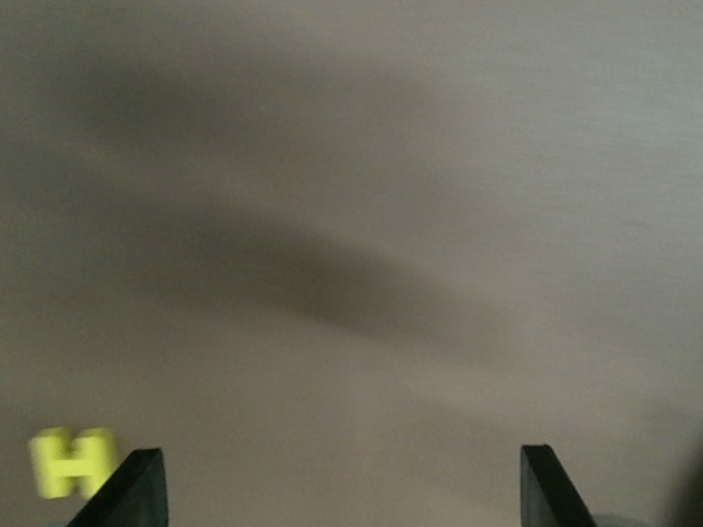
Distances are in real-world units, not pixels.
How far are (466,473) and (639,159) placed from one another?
15.0 cm

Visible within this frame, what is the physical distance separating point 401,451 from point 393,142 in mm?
133

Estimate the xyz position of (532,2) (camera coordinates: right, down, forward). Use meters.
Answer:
(0.066, -0.095, 0.212)

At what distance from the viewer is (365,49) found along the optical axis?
22.4 cm

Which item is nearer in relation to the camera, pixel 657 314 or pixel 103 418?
pixel 657 314

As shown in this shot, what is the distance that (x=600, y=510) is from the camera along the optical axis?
26.1 cm

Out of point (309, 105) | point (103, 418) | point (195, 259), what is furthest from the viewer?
point (103, 418)

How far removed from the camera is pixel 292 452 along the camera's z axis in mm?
272

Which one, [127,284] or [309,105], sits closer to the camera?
[309,105]

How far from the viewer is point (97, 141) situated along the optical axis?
9.69 inches

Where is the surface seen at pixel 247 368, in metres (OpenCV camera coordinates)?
(-0.045, 0.045, 0.265)

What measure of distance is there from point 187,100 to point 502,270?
142mm

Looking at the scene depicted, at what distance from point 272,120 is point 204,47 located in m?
0.038

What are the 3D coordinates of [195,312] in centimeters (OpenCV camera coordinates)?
(-6.6, 2.1, 26.1)

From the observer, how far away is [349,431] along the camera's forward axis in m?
0.266

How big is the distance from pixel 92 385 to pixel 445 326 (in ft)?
0.520

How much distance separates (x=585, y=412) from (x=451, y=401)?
0.056 metres

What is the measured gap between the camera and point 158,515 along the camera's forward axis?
14.9 cm

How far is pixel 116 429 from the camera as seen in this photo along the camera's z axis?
281 millimetres

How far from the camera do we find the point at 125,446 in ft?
0.927

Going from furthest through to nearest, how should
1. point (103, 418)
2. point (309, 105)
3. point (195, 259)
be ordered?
point (103, 418) > point (195, 259) > point (309, 105)

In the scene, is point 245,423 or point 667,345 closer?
point 667,345

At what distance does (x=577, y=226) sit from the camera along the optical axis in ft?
0.759
